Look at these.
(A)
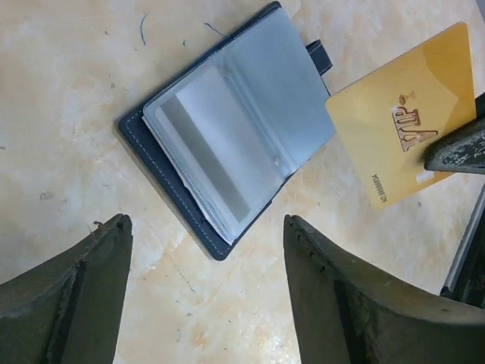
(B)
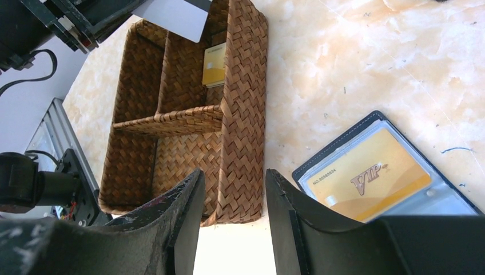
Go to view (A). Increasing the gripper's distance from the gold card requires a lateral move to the left.
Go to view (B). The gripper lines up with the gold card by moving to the right.
